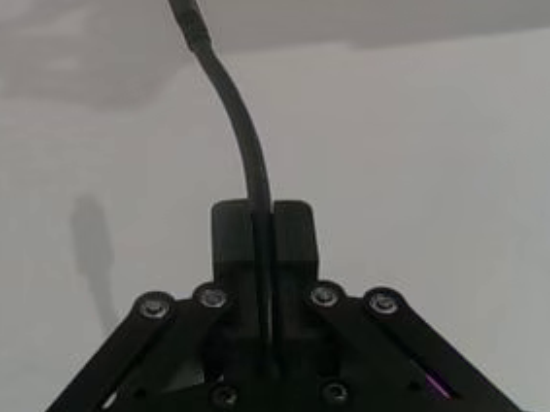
How far does the camera sit from the point at (43, 177)? A rough figure will do.
about 35 centimeters
Work out how far the point at (18, 315) is from the camera's viewpoint. A rough figure will do.
about 31 centimeters
Is the point at (438, 203) more remote from the camera than the point at (107, 86)?
no
Say how much deeper the point at (84, 12) sits than the point at (271, 276). A rough figure will do.
about 25 centimeters
Give an estimate of the distance between the point at (358, 84) and the point at (271, 276). A rough figure will do.
about 22 centimeters
What's the depth to the point at (358, 84)? A rough figure will do.
about 37 centimeters
